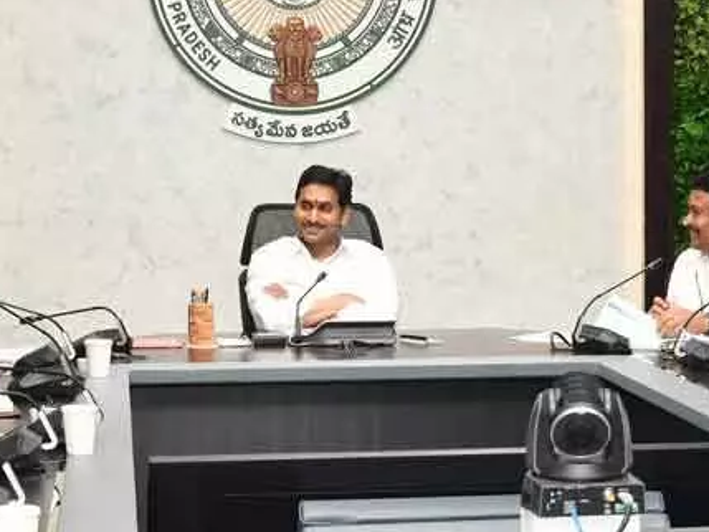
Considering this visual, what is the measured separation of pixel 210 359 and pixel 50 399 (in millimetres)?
869

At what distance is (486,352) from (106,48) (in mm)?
2347

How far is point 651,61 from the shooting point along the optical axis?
6.52 m

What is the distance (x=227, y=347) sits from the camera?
5015 mm

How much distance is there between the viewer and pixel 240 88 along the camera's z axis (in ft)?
21.5

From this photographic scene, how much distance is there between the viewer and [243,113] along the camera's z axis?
259 inches

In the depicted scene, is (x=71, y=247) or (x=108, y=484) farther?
(x=71, y=247)

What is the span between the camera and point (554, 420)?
2358 mm

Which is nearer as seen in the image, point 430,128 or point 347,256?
point 347,256

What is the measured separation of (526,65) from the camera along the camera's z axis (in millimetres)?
6628

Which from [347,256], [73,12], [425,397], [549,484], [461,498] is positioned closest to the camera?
[549,484]

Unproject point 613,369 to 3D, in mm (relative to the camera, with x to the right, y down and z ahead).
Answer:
(654, 261, 4461)

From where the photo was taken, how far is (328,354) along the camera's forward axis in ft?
15.6

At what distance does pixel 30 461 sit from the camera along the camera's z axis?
2.95m

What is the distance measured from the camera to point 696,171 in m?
6.61

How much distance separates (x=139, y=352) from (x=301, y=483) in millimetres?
2153

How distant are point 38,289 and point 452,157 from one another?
5.21ft

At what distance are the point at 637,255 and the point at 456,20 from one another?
1.11 meters

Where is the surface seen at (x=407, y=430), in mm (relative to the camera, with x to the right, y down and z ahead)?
(135, 418, 4523)

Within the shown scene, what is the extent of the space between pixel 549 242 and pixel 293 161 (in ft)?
3.31

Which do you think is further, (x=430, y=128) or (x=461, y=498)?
(x=430, y=128)

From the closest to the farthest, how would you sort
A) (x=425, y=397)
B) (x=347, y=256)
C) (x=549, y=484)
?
1. (x=549, y=484)
2. (x=425, y=397)
3. (x=347, y=256)

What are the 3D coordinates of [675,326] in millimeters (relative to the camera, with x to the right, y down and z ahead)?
(945, 178, 5206)
